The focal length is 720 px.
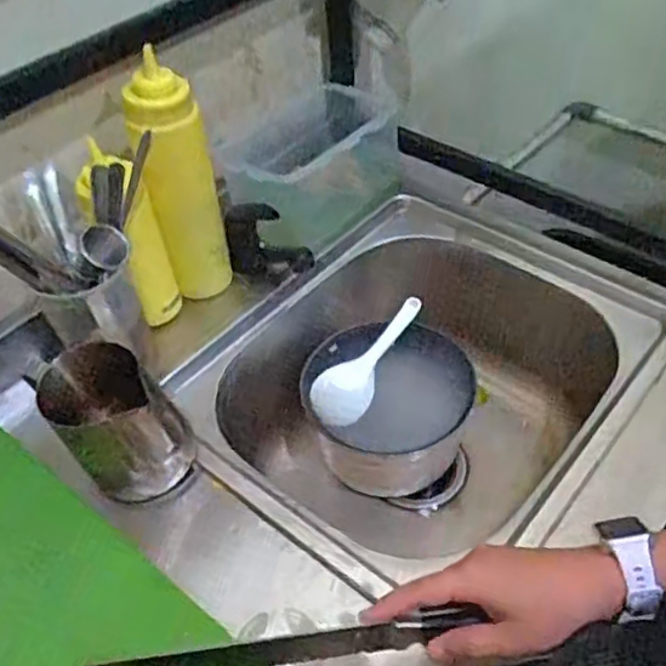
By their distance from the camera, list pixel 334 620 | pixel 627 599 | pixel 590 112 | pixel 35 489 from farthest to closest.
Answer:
pixel 590 112, pixel 35 489, pixel 334 620, pixel 627 599

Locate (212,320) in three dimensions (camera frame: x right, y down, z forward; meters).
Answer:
(-0.123, -0.012, 0.746)

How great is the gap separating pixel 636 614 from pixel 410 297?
44.9 centimetres

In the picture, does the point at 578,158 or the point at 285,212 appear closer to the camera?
the point at 285,212

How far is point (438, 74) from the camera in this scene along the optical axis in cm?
144.1

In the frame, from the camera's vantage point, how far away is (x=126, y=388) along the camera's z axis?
52.4 centimetres

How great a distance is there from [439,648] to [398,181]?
0.536m

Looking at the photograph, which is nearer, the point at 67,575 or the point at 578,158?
the point at 67,575

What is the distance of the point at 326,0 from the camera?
0.814 m

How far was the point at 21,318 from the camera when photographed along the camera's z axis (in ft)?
2.066

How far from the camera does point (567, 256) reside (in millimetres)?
728

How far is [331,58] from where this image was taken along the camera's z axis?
871 mm

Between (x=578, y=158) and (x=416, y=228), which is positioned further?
(x=578, y=158)

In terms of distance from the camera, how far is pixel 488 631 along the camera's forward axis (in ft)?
1.355

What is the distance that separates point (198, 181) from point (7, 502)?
1.050ft

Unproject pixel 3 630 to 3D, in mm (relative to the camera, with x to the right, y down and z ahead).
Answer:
(-224, 202, 490)

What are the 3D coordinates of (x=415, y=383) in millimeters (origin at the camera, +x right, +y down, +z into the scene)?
(84, 52, 726)

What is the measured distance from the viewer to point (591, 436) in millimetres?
587

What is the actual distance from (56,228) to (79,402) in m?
0.198

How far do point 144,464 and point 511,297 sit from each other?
16.61 inches

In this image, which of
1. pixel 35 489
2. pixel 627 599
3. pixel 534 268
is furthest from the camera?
pixel 534 268

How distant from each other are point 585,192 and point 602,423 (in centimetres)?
93.4

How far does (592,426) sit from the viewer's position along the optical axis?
0.590 m
